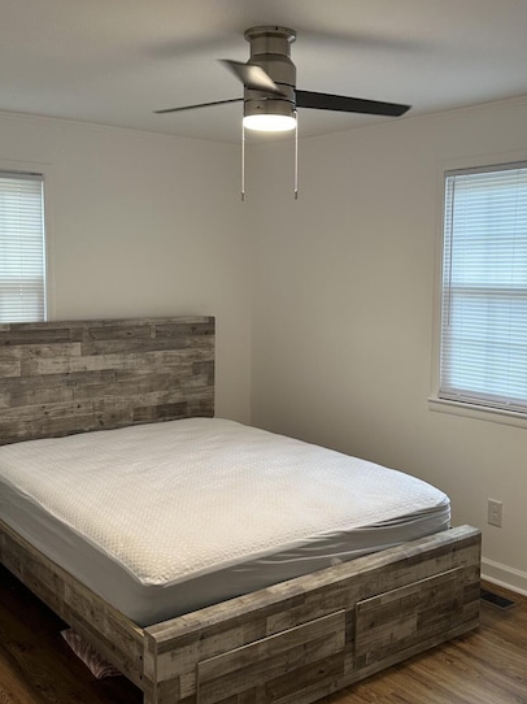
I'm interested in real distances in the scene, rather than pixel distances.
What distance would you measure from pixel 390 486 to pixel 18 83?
2479 mm

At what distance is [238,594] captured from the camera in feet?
8.78

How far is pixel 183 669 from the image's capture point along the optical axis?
7.97 feet

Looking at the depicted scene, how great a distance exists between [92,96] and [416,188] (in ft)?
5.75

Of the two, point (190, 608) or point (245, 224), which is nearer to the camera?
point (190, 608)

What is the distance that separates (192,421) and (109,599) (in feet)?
6.64

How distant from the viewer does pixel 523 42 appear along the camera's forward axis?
8.71ft

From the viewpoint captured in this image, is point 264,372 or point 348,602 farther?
point 264,372

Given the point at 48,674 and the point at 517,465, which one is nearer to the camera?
the point at 48,674

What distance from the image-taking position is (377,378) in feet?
14.6

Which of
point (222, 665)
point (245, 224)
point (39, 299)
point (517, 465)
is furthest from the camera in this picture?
point (245, 224)

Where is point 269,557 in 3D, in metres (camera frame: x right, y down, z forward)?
(0.02, 0.73, 2.73)

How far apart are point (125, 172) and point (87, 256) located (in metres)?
0.58

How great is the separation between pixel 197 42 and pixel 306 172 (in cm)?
213

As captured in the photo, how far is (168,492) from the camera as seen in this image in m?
3.16

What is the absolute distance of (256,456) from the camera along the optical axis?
12.4 feet

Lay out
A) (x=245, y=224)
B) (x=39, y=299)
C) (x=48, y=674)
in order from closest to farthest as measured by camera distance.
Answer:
(x=48, y=674), (x=39, y=299), (x=245, y=224)

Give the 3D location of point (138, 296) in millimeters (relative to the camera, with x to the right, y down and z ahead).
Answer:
(-780, -347, 4793)

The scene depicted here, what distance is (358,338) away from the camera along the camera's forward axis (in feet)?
14.9

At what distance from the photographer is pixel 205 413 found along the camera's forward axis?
16.3 ft

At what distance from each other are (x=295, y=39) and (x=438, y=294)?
5.94 feet

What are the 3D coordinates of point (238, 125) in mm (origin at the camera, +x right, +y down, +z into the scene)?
(-145, -1313, 4376)

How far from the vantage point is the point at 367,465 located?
3660mm
